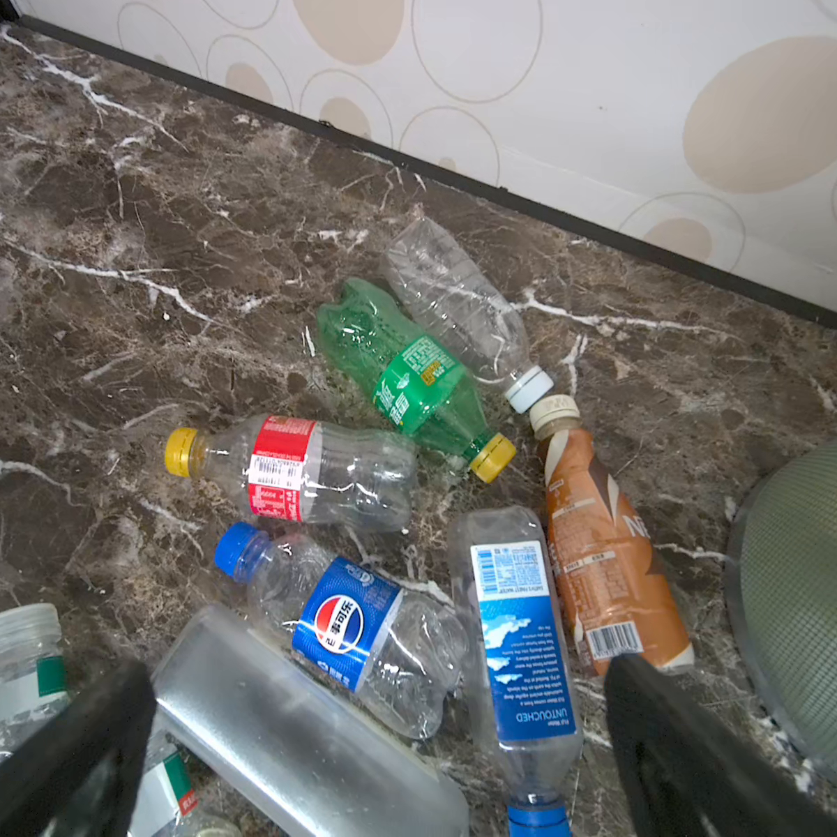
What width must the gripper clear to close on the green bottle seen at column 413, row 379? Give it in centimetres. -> 5.5 centimetres
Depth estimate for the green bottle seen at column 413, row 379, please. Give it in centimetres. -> 29.8 centimetres
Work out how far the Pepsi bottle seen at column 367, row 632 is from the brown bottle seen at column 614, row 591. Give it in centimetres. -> 13.6 centimetres
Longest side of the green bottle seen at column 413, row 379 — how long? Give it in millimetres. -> 150 millimetres
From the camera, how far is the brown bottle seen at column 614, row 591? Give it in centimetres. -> 25.6 centimetres
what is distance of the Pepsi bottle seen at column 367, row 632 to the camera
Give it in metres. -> 0.247 metres
